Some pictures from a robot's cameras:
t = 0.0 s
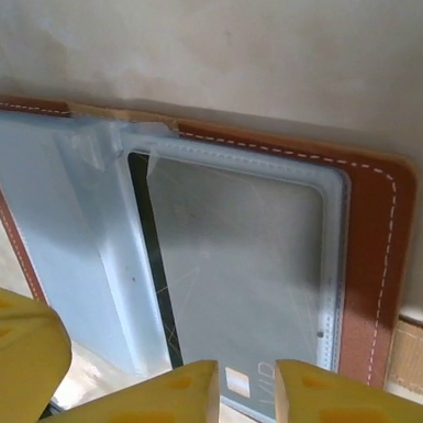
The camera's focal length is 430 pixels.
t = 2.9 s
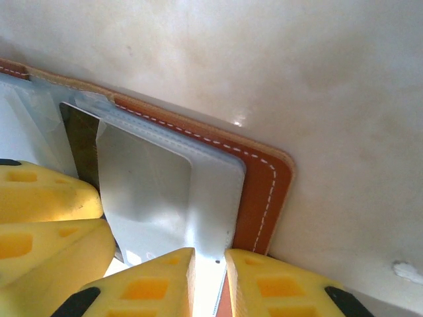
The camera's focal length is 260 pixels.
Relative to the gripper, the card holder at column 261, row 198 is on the right.
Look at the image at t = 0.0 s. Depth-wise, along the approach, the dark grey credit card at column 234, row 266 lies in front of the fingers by 2.3 cm.
